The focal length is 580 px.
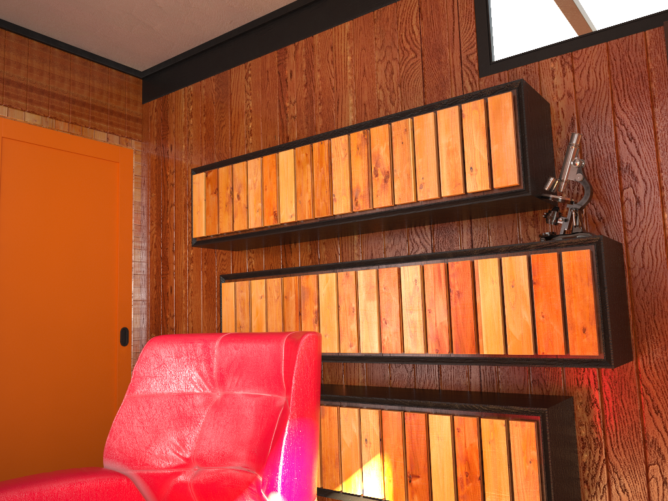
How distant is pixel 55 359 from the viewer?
10.1ft

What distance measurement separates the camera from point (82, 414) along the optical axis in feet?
10.4

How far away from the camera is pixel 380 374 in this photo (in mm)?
2477

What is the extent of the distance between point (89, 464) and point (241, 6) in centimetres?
259

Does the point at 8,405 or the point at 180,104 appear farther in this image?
the point at 180,104

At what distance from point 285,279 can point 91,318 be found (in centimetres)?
147

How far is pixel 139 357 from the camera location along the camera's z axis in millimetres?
1528

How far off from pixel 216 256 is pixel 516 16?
1.88 m

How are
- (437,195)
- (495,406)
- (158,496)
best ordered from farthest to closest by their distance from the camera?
(437,195), (495,406), (158,496)

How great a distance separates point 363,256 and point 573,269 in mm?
1028

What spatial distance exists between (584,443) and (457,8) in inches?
68.8

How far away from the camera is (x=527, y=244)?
1845mm

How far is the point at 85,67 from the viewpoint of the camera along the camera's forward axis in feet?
11.1

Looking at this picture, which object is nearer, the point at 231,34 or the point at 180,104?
the point at 231,34

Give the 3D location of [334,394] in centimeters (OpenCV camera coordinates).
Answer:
(0, 56, 227)

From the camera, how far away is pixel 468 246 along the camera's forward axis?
7.49 ft

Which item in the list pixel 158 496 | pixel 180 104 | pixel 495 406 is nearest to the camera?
pixel 158 496

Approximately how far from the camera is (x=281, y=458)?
3.67ft

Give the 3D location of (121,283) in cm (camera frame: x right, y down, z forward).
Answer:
(-126, 20, 344)

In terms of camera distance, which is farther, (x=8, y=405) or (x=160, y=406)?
(x=8, y=405)

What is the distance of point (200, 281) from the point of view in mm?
3212

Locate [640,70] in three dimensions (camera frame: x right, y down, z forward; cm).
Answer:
(104, -61, 196)

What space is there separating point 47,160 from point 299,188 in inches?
63.8
